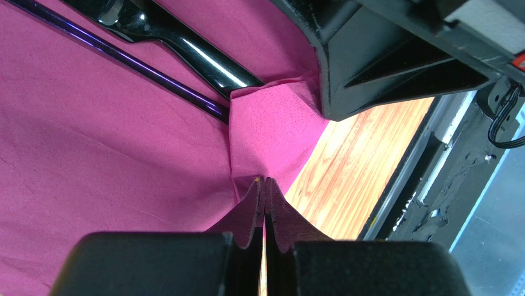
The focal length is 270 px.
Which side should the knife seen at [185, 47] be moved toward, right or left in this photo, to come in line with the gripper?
Right
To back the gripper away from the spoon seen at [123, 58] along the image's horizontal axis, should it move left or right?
Right
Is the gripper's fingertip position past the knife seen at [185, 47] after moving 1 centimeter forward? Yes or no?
No
